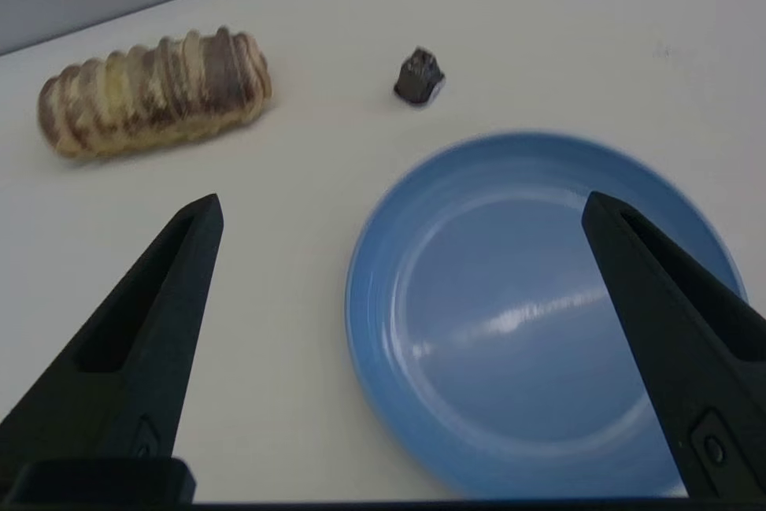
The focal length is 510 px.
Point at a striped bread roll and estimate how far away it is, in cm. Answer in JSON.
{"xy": [161, 96], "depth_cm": 31.9}
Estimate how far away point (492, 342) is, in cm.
27.5
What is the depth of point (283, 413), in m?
0.275
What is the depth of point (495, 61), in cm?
35.2
